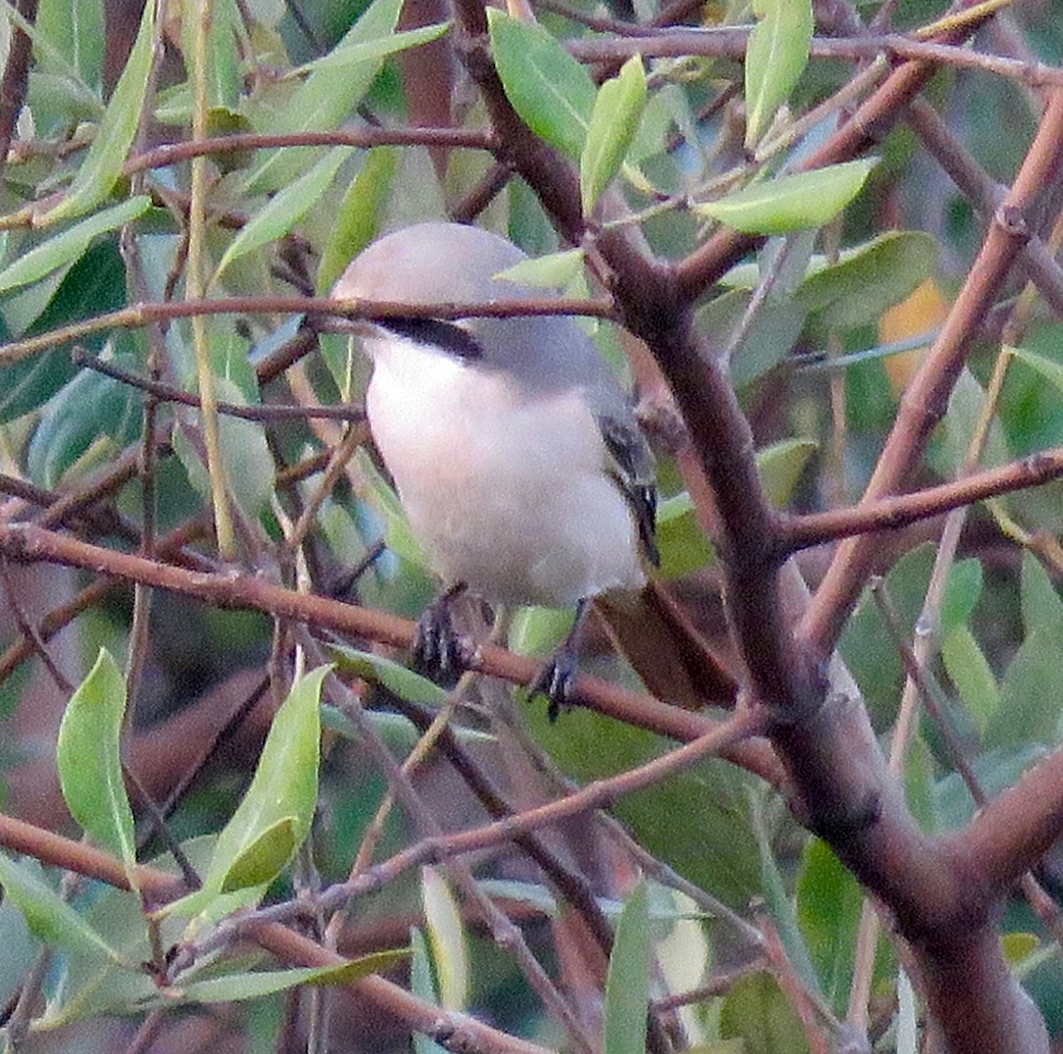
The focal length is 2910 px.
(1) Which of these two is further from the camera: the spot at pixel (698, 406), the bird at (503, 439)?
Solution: My answer is the bird at (503, 439).
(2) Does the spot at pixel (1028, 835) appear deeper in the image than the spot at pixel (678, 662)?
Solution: No.
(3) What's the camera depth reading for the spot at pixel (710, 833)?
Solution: Roughly 0.555 metres from the viewpoint.
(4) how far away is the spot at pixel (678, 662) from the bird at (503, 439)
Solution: The distance is about 0.060 metres.
